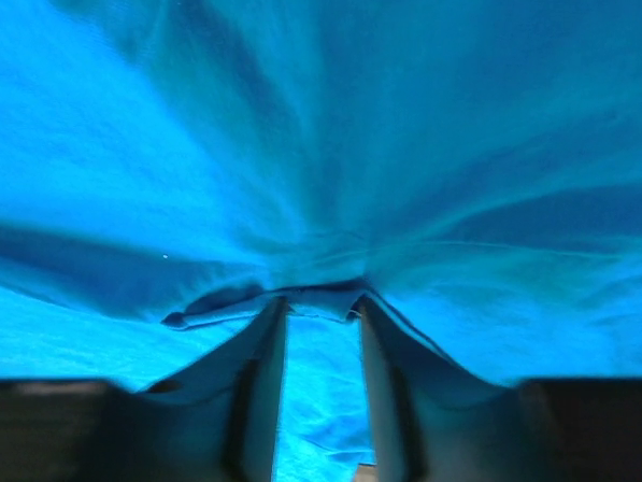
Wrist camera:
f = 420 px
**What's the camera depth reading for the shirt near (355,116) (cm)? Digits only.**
9.4

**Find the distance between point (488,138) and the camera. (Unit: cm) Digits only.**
9.3

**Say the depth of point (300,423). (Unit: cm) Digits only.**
26.7

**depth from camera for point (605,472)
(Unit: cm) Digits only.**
2.9

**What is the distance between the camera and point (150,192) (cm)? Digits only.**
12.6

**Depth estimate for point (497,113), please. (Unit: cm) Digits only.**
8.8

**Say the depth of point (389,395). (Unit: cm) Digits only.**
7.2

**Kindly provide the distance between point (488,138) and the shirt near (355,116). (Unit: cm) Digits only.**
3.0

